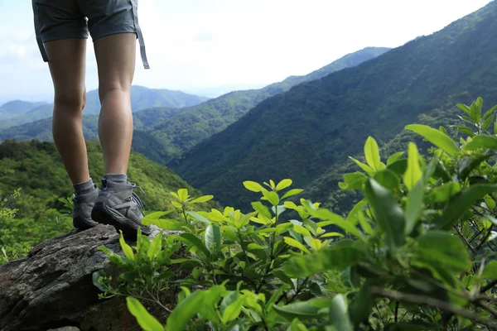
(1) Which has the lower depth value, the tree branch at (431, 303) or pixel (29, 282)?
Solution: the tree branch at (431, 303)
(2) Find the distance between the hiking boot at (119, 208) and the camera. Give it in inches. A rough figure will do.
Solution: 51 inches
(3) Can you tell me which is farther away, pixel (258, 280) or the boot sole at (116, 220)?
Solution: the boot sole at (116, 220)
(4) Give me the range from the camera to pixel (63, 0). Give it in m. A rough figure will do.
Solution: 1.47 metres
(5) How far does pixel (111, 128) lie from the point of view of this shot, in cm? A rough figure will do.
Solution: 139 centimetres
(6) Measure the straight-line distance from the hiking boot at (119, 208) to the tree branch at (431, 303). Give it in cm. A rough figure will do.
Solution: 94 centimetres
